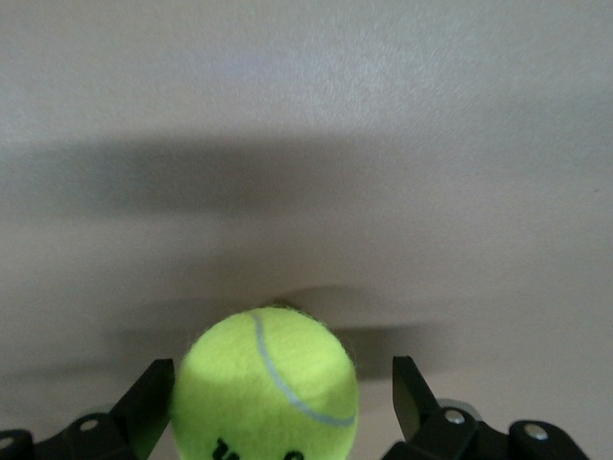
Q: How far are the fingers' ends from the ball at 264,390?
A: It measures 5 cm.
